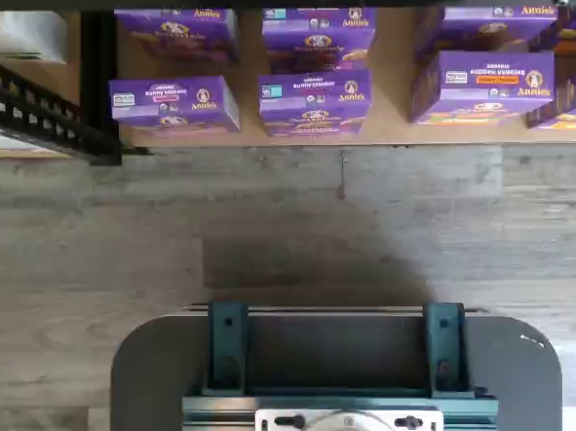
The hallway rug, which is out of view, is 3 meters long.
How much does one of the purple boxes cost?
I can't tell the price of a purple box from this photo.
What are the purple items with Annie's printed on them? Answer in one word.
Boxes
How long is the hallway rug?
The hallway rug is 3 meters long.
What's the depth of the purple boxes located at (316, 102) in this frame? Reply in plain English.
That's 72.3 cm.
What depth does the camera see point (47, 100) at? Reply in plain English.
Estimated at 71.9 cm.
Estimate how far from the lens point (317, 36) is. Reply in plain English.
73.1 cm from the camera.
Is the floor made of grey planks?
Yes, the floor has a grey plank look.
Between point (267, 413) and point (163, 59), which is at greater depth? Reply in plain English.
Point (163, 59) lies farther out.
